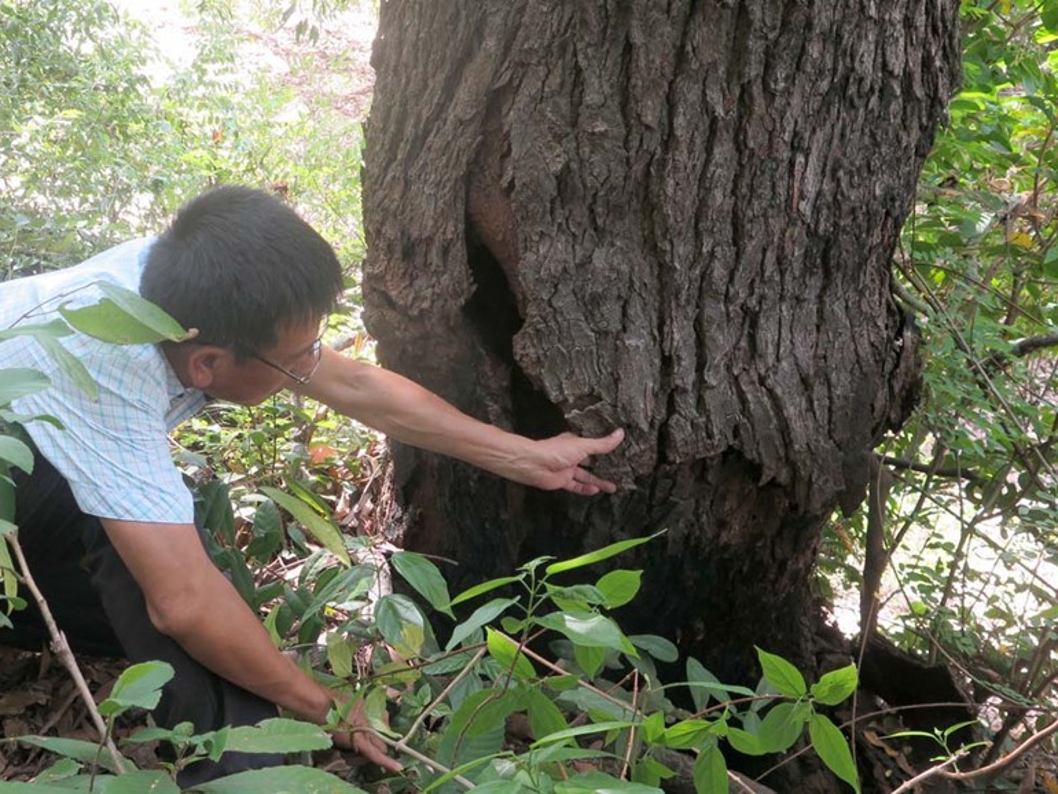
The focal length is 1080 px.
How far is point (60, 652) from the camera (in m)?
1.272
